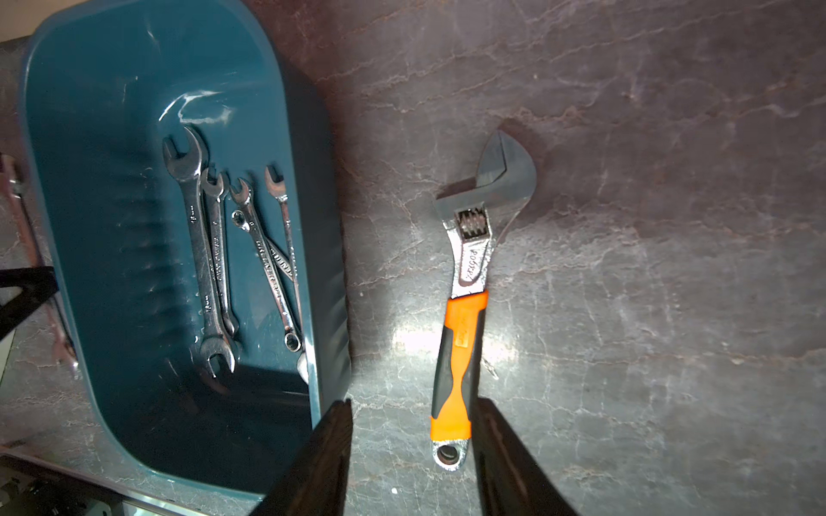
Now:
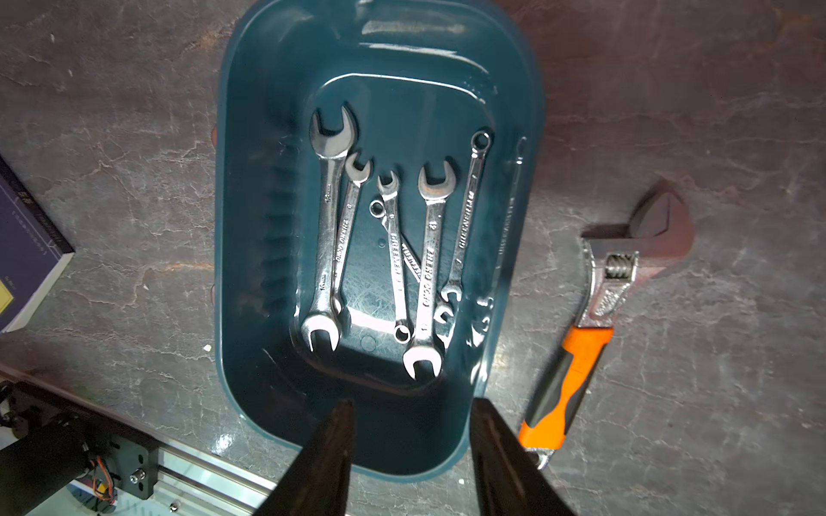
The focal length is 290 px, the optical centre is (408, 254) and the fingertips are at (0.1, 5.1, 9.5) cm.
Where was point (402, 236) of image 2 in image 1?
[269, 241]
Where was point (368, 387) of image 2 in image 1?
[280, 403]
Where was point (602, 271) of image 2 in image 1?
[457, 232]
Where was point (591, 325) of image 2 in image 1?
[463, 294]
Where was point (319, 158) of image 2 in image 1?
[178, 181]
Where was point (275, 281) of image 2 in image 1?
[157, 314]
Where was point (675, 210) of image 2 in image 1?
[508, 147]
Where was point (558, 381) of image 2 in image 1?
[447, 362]
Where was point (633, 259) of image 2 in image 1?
[483, 211]
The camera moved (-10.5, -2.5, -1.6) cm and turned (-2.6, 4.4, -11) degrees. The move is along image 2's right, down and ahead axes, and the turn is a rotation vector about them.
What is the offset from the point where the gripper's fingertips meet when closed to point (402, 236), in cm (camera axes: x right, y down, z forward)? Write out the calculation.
Match in image 1: (269, 241)
Lens distortion: small
Without the rotation = (269, 241) rotated by (2.6, -4.4, 11) degrees = (246, 197)
Disparity in x = 246 - 402 = -156 px
Pixels from centre = 246 - 408 = -162 px
Depth = (focal length × move right - pixels from centre × move ahead) / disparity = (290 × (-10.5) - (-162) × (-1.6)) / (-156) = (-3045 - 259.2) / (-156) = -3304.2 / (-156) = 21.2 cm
Right of the camera = (x - centre x) × depth / focal length = (402 - 408) × 21.2 / 290 = -0.4 cm
Down from the camera = (y - centre y) × depth / focal length = (236 - 254) × 21.2 / 290 = -1.3 cm
From the fingertips = (right, down, depth) - fingertips = (-0.4, -1.3, 21.2) - (0.1, 5.1, 9.5) = (-0.5, -6.4, 11.7) cm
If I closed now, would that point be between the fingertips? no
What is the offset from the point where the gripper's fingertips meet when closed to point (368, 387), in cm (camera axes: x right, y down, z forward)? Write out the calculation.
Match in image 1: (280, 403)
Lens distortion: small
Without the rotation = (280, 403) rotated by (2.6, -4.4, 11) degrees = (230, 363)
Disparity in x = 230 - 368 = -138 px
Pixels from centre = 230 - 408 = -178 px
Depth = (focal length × move right - pixels from centre × move ahead) / disparity = (290 × (-10.5) - (-178) × (-1.6)) / (-138) = (-3045 - 284.8) / (-138) = -3329.8 / (-138) = 24.1 cm
Right of the camera ≈ -3.3 cm
Down from the camera ≈ 10.3 cm
From the fingertips = (right, down, depth) - fingertips = (-3.3, 10.3, 24.1) - (0.1, 5.1, 9.5) = (-3.4, 5.2, 14.6) cm
If I closed now, would that point be between the fingertips? no
